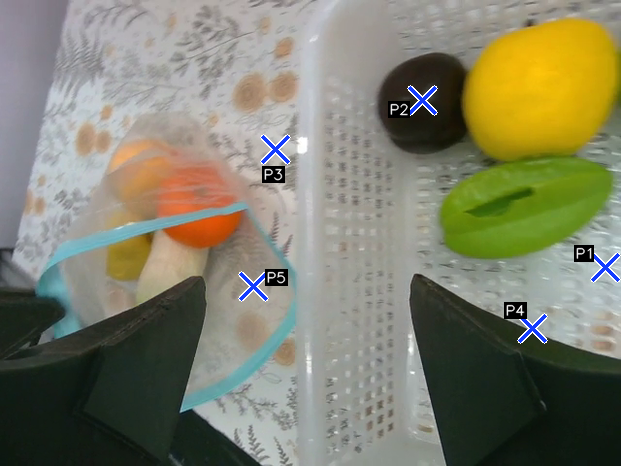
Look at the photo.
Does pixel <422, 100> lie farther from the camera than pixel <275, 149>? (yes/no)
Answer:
No.
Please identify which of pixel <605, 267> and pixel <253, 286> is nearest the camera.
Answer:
That's pixel <605, 267>.
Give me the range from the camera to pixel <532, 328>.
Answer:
Maybe 25.7 cm.
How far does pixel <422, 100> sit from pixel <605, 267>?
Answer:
It comes to 15.7 cm.
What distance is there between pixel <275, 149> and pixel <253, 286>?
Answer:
Around 13.4 cm.
